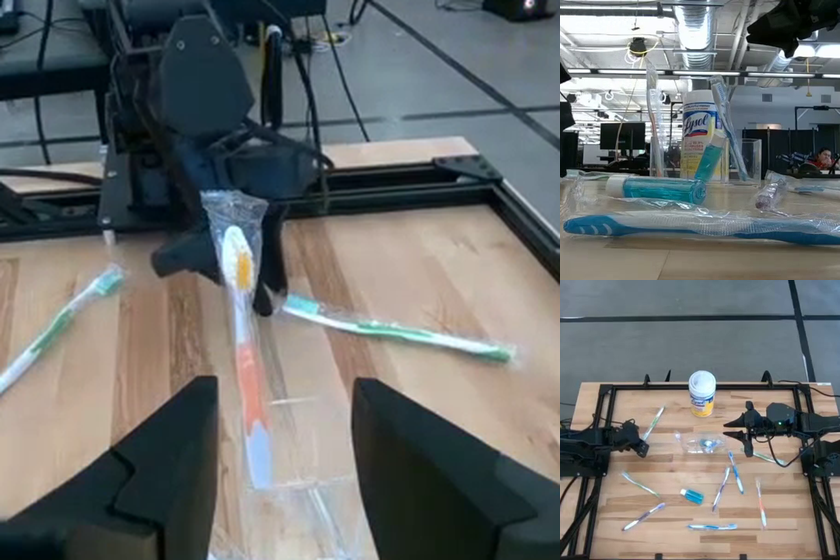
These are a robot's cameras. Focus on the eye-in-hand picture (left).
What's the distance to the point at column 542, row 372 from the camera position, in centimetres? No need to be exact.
48 cm

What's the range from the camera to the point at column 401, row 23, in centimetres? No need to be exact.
477 cm

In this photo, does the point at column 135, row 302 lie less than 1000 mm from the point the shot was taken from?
Yes

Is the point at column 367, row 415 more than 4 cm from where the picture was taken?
Yes

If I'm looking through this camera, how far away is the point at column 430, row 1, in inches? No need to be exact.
209 in

